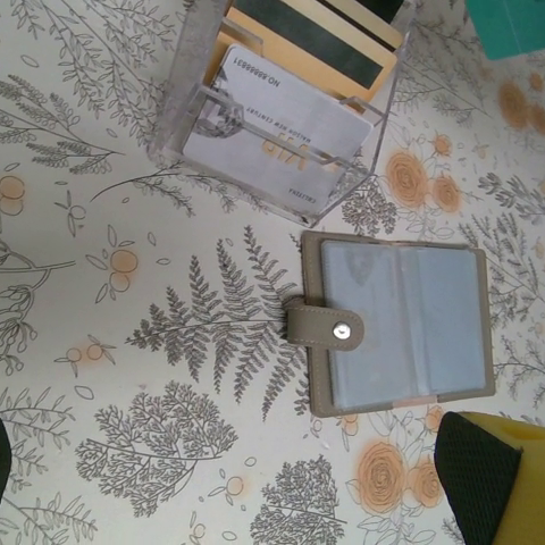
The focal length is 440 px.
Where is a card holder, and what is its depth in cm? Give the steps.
Pixel: (393, 323)
Edge pixels: (383, 240), (394, 407)
Apparent span = sqrt((394 - 383)^2 + (407 - 240)^2) = 167 px
True span ≈ 10.1 cm
Depth = focal length * true span / apparent span = 440 * 10.1 / 167 = 26.6 cm
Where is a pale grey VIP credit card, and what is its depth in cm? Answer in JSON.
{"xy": [282, 105], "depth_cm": 21.3}
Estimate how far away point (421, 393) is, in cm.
27.0
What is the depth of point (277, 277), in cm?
24.5
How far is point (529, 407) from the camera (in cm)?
33.1
